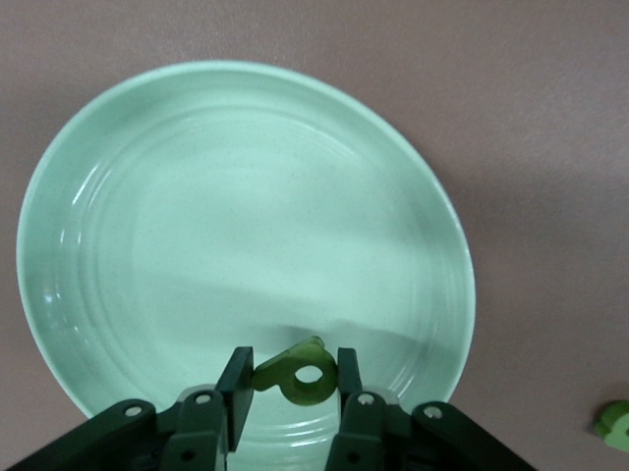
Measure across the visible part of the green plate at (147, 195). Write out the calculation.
Actual span ≈ 18.5 cm
Opposite edges: (16, 240), (462, 235)
Apparent span = √((462 - 16)² + (240 - 235)²) = 446 px
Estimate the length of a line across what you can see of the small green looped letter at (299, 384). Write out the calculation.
Actual span ≈ 2.6 cm
Opposite edges: (281, 352), (312, 406)
Apparent span = √((312 - 281)² + (406 - 352)²) = 62 px
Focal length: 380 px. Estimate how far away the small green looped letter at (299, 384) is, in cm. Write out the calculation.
Depth = focal length × actual span / apparent span = 380 × 2.6 / 62 = 15.9 cm
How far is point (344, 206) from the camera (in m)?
0.167
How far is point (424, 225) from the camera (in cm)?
15.5
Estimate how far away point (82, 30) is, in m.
0.163
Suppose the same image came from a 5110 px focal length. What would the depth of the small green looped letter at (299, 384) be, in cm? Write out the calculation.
Depth = focal length × actual span / apparent span = 5110 × 2.6 / 62 = 214.3 cm
